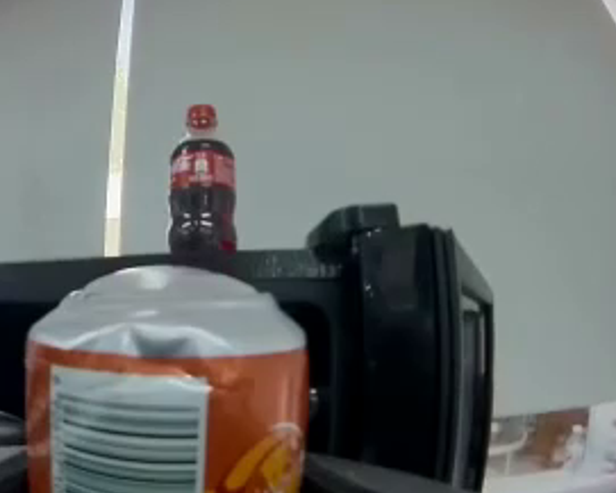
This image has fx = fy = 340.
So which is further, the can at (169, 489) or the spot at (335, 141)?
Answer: spot at (335, 141)
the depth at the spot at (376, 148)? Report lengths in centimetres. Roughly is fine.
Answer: 86
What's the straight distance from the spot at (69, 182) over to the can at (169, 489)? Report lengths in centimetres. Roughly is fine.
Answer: 100
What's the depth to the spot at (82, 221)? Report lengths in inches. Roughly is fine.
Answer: 30
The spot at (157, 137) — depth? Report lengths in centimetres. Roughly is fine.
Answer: 83
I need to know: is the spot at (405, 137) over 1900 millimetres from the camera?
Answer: No.
